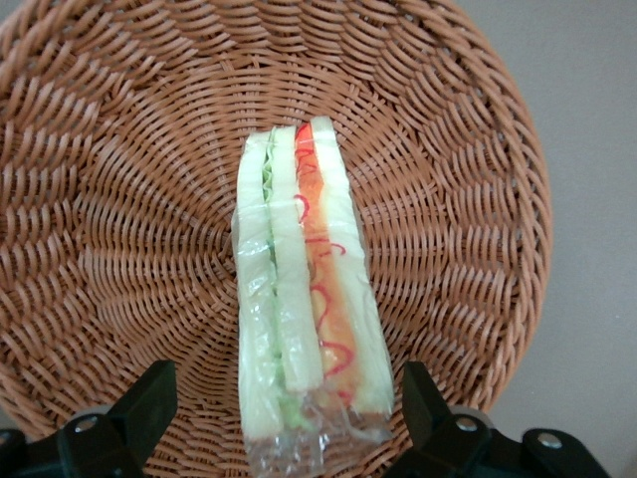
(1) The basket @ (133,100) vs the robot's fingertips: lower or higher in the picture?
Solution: higher
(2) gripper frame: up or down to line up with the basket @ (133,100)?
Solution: up
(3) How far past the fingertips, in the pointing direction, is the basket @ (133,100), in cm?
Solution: 6.8
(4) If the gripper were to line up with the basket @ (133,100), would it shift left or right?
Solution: left
